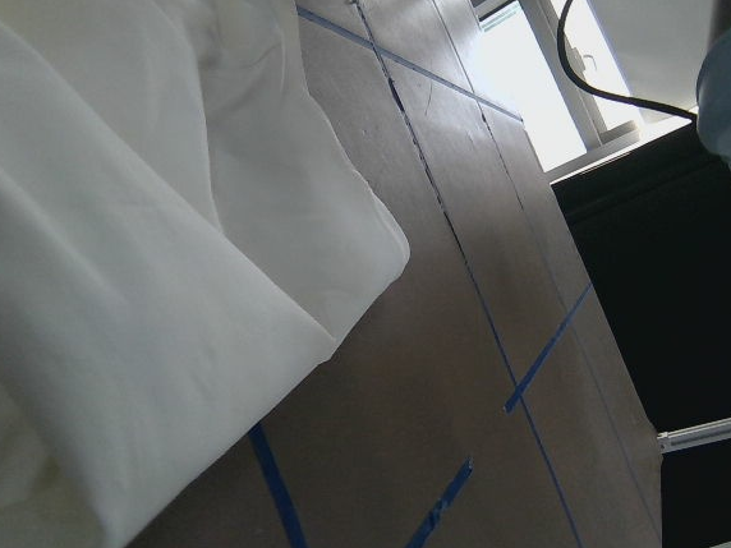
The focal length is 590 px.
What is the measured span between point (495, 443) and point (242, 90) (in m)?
0.35

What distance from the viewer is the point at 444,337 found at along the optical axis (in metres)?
0.51

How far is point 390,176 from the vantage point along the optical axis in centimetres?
54.3

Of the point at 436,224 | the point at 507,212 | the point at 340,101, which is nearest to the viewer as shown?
the point at 340,101

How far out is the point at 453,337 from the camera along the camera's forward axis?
52.4cm

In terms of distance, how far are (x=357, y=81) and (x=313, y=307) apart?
0.966 feet

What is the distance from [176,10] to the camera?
0.33m

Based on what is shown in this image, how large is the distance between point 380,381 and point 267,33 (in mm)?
236

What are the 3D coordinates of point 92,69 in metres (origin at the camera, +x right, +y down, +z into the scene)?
(-0.119, -0.089, 0.261)

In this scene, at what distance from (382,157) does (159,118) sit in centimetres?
28.2

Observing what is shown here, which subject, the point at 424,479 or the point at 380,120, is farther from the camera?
the point at 380,120

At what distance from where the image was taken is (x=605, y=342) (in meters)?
1.16

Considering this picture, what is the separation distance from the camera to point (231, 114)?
1.141 ft

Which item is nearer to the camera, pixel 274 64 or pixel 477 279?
pixel 274 64

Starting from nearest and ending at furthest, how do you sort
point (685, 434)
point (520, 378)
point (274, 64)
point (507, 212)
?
point (274, 64)
point (520, 378)
point (507, 212)
point (685, 434)

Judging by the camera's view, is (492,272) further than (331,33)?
Yes

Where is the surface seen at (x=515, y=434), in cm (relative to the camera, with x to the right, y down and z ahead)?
(14.3, 15.4, 56.5)

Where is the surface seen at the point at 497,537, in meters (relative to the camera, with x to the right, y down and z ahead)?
(0.101, 0.202, 0.453)

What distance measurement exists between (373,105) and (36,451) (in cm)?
45.8

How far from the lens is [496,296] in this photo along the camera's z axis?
67.8 centimetres

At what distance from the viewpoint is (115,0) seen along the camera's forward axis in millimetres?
279

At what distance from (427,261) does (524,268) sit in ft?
1.12

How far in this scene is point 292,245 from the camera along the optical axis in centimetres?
35.4
